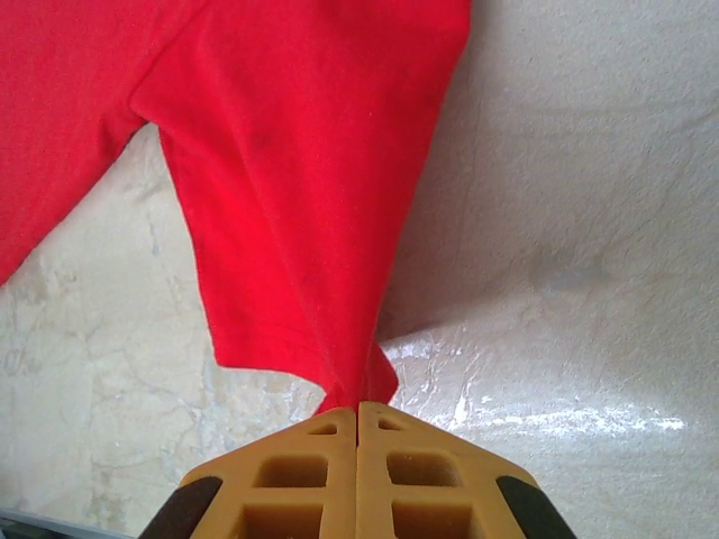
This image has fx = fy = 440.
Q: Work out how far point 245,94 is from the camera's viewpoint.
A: 184 mm
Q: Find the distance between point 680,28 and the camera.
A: 115 mm
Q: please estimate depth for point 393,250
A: 157 mm
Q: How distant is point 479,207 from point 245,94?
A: 108 mm
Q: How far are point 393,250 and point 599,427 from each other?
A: 86 mm
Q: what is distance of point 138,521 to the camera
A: 294 mm
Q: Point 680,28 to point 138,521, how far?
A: 374 mm
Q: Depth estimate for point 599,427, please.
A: 136 mm
